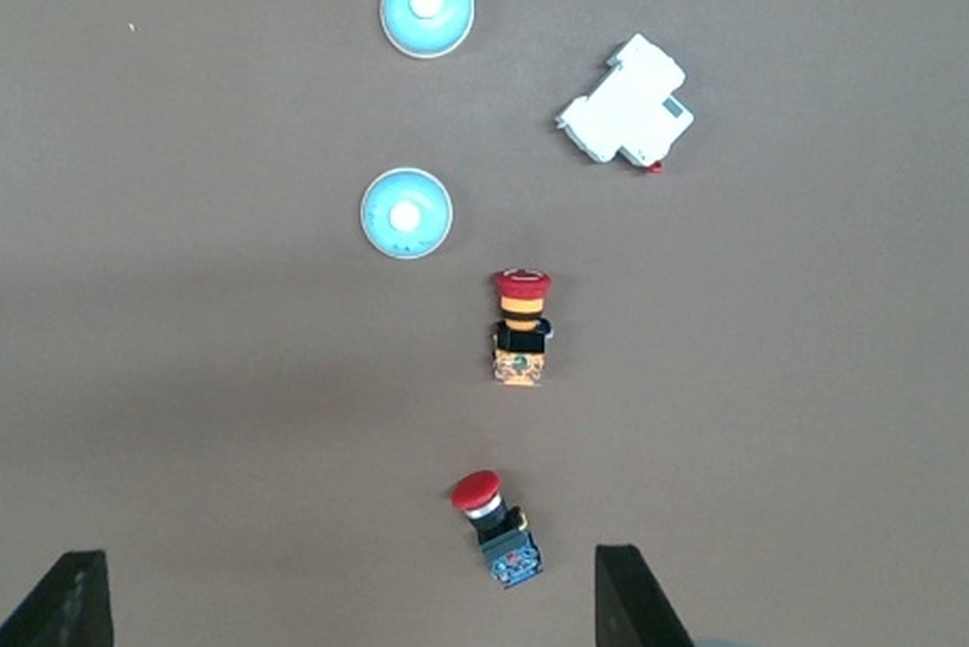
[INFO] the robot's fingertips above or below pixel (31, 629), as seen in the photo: Above.
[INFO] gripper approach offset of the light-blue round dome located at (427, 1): 39.9 cm.
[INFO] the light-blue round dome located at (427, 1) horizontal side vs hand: Right.
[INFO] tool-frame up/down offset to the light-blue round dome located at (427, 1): 18.5 cm up.
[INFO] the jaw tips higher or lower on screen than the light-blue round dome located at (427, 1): Lower.
